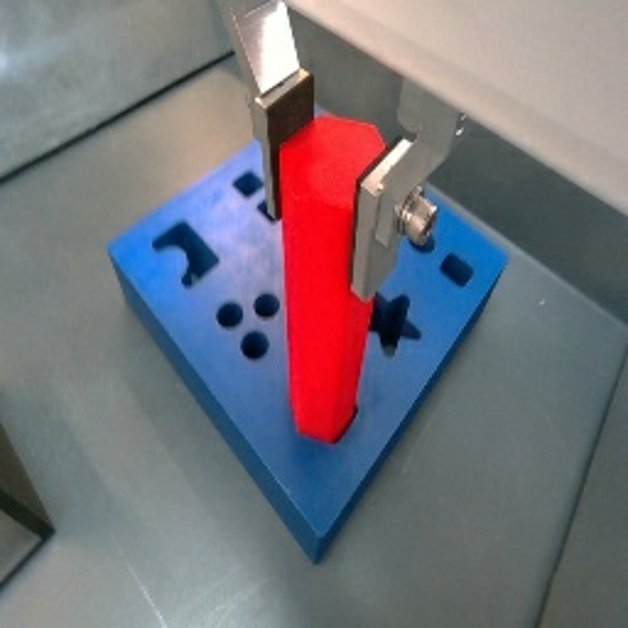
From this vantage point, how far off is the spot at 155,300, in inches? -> 10.6
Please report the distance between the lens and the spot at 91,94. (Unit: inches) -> 16.9
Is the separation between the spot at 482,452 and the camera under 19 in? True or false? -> True.
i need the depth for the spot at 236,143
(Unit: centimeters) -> 43.6
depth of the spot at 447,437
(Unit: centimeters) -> 28.4
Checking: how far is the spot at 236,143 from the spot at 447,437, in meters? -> 0.322
